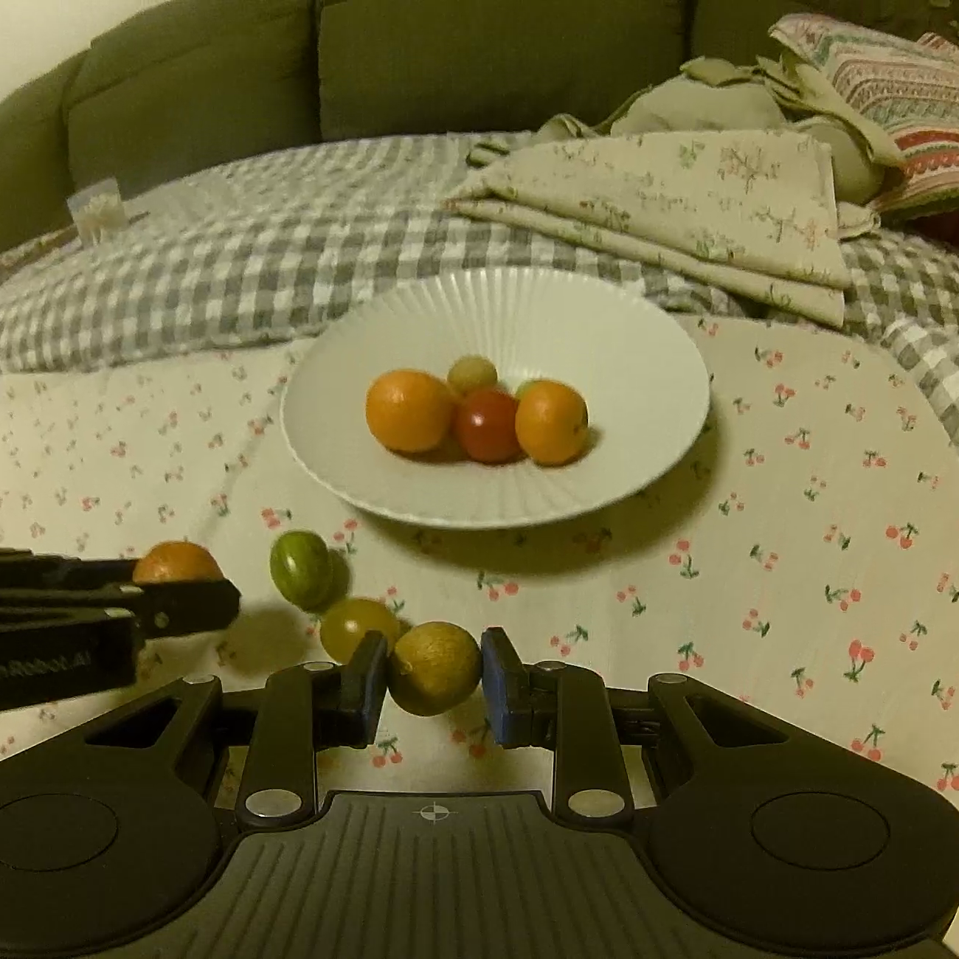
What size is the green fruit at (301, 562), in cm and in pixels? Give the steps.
True size: about 3.4 cm
Opposite edges: (301, 530), (301, 608)
Size in the image = 608 - 530 = 78 px
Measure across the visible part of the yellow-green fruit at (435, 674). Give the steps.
True size: about 2.3 cm
Opposite edges: (435, 622), (435, 714)
Size in the image = 714 - 622 = 92 px
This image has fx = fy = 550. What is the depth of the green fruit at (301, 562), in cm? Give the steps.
Distance = focal length * true size / size in the image = 550 * 3.4 / 78 = 24.0 cm
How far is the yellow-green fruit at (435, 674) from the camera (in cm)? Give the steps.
Distance = focal length * true size / size in the image = 550 * 2.3 / 92 = 13.8 cm
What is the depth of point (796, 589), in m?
0.20
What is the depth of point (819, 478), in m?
0.22
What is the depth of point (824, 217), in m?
0.30
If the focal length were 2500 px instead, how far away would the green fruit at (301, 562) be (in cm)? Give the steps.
Distance = focal length * true size / size in the image = 2500 * 3.4 / 78 = 109.0 cm
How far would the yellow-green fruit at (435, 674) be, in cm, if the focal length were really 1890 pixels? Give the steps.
Distance = focal length * true size / size in the image = 1890 * 2.3 / 92 = 47.2 cm
